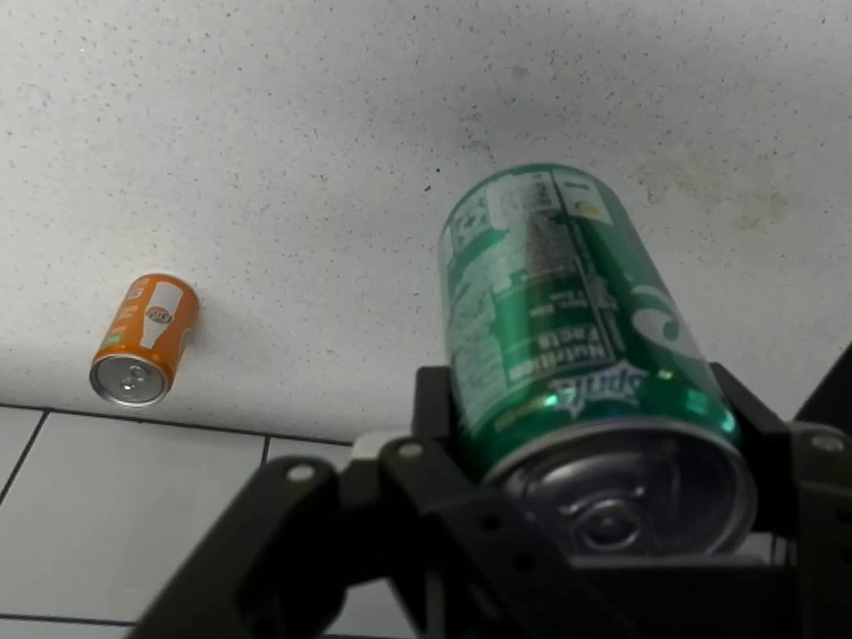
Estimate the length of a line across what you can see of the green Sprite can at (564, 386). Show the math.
Real size ≈ 5.1 cm
Edges: (463, 436), (684, 327)
Size in pixels = √((684 − 463)² + (436 − 327)²) = 246 px
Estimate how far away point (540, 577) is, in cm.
8.2
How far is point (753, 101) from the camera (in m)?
0.513
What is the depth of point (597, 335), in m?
0.136
